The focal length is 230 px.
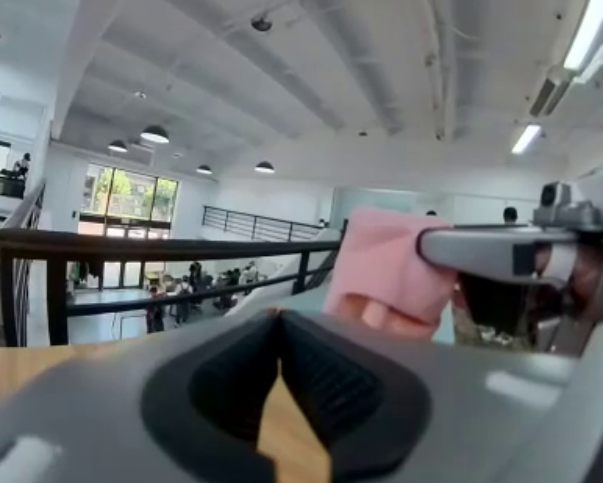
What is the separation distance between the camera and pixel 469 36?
5.937 feet

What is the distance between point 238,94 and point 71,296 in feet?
25.861

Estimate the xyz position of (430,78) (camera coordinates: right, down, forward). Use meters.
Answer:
(2.031, -2.332, 2.825)

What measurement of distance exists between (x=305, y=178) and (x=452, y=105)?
13.886ft

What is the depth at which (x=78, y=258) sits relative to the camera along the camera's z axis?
0.544 metres

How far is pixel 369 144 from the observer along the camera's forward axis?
19.355ft

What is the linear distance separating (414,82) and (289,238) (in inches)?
203.81

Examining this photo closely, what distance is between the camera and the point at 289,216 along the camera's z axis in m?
7.089

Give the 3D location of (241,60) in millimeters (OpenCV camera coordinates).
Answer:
(-1031, -3223, 3329)

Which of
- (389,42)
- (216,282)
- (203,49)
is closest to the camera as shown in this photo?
(389,42)

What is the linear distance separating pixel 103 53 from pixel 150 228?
5.759m

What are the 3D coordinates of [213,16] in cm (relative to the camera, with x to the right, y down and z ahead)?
(-122.3, -321.6, 228.3)

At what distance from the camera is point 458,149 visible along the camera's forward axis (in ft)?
16.306

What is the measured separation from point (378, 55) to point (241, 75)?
8.895 feet

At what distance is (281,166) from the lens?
6992 mm

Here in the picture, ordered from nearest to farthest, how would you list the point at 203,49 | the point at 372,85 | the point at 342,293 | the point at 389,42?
the point at 342,293, the point at 389,42, the point at 203,49, the point at 372,85

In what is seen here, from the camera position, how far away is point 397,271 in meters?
0.168

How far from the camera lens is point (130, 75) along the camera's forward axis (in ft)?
11.263

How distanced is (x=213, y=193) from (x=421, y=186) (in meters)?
6.784

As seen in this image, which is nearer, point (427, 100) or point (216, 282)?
point (427, 100)

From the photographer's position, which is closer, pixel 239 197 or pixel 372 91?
pixel 372 91

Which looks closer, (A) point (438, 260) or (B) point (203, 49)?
(A) point (438, 260)

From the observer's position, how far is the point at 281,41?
2.857 m
